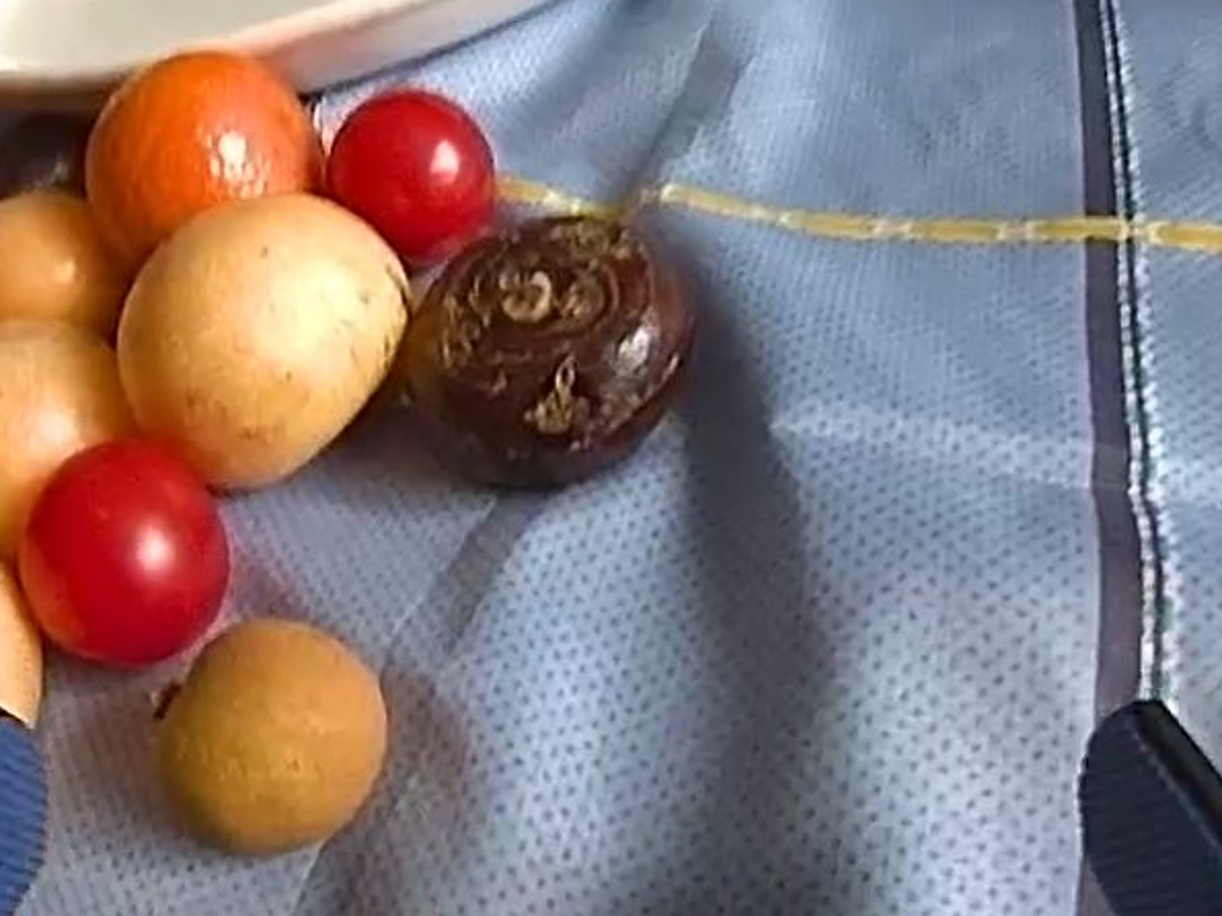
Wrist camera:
A curtain drawn across the picture starting from the left side would cover which first, the small brown kiwi-like fruit seen at [276, 721] or the wrinkled dark brown fruit seen at [551, 341]?
A: the wrinkled dark brown fruit
B: the small brown kiwi-like fruit
B
If this picture were projected onto a translucent screen, which side would the red round fruit seen at [128, 565] be on for someone watching from behind it: left or right?
A: left
B: right
B
If I put my fingers on the left side of the small brown kiwi-like fruit seen at [276, 721], from the camera's view, are they between the small brown kiwi-like fruit seen at [276, 721] and the wrinkled dark brown fruit seen at [551, 341]?
A: yes
B: no
B
If the image were mistakenly rotated 180 degrees, which side of centre would the red round fruit seen at [128, 565] land on, right or left?
A: left
B: right
B
